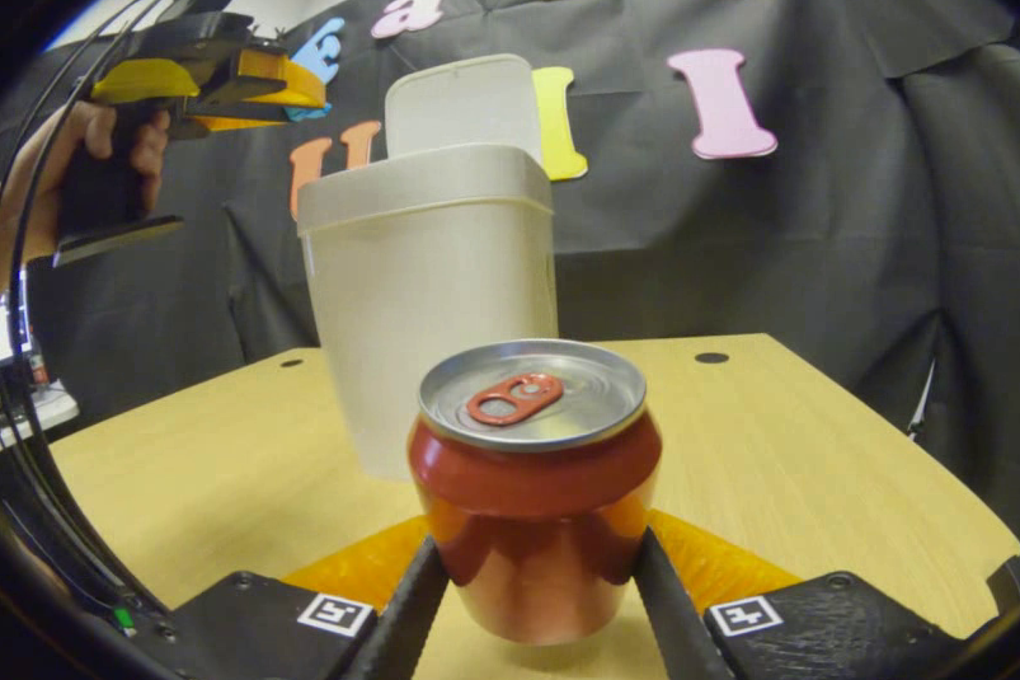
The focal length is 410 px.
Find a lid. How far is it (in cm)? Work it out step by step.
Position in the image: (521, 395)
Endpoints: (419, 395), (644, 395)
Apparent size = 644 - 419 = 225 px
True size ≈ 5.4 cm
Depth = focal length · true size / apparent size = 410 · 5.4 / 225 = 9.8 cm
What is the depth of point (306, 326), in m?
0.99
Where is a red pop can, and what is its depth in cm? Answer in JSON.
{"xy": [532, 453], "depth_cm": 8.0}
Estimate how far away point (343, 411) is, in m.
0.33
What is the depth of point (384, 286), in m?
0.28
